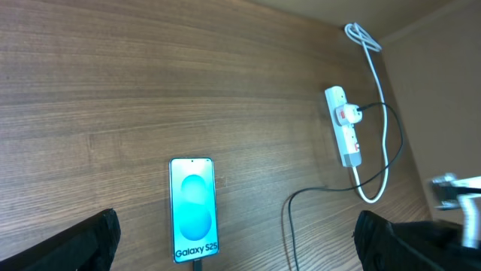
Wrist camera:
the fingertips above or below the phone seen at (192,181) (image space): below
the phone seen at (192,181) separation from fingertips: 11 inches
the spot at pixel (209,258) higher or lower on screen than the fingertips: lower
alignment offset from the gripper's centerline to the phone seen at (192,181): left 3 inches, down 6 inches
